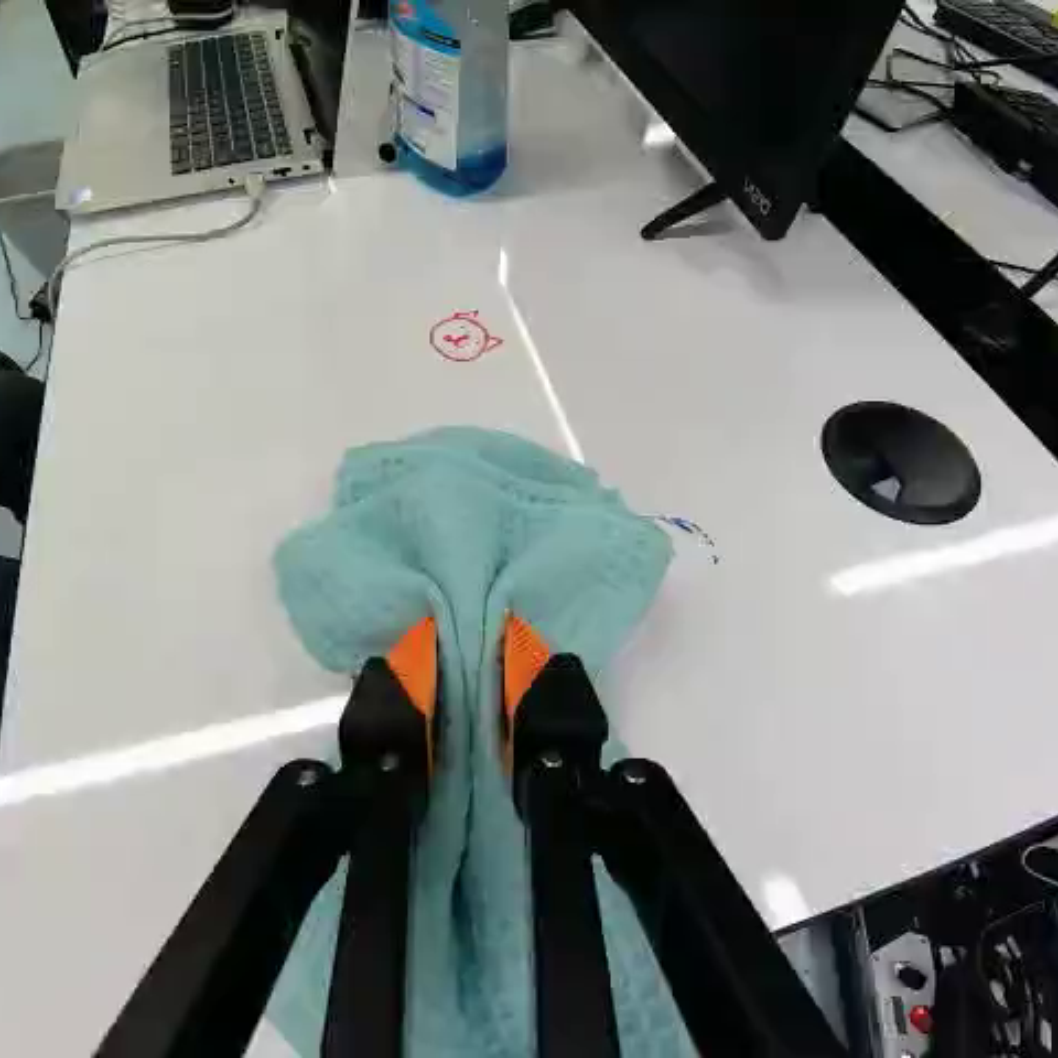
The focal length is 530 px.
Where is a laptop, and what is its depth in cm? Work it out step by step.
Location: (201, 111)
Edge pixels: (75, 127), (340, 81)
Size in the image = √((340 − 75)² + (127 − 81)²) = 269 px
Physical size ≈ 25.2 cm
Depth = focal length × physical size ÷ size in the image = 530 × 25.2 ÷ 269 = 49.7 cm
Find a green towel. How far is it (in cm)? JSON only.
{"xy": [466, 527], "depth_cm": 21.4}
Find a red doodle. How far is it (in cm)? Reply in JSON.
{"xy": [459, 340], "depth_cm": 36.2}
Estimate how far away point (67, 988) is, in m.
0.197
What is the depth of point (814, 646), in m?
0.260
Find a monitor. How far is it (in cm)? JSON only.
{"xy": [754, 82], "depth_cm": 32.2}
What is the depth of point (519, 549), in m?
0.219
